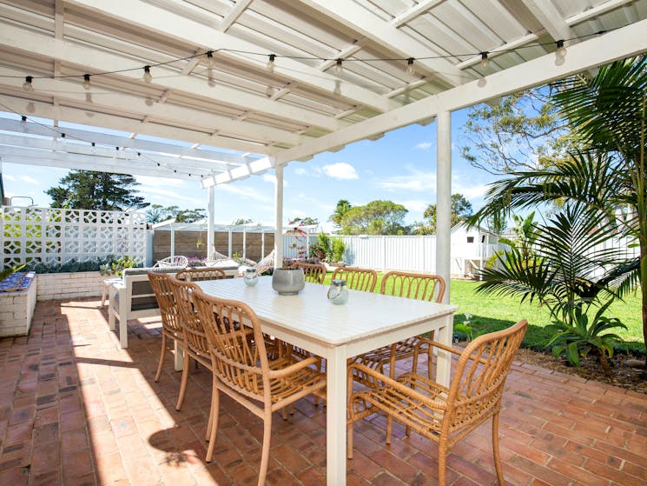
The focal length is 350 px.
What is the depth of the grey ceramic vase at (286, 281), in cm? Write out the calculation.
Edges: (271, 281), (305, 281)
True size ≈ 24.8 cm
Apparent size = 305 - 271 = 34 px
Depth = focal length * true size / apparent size = 350 * 24.8 / 34 = 255.3 cm
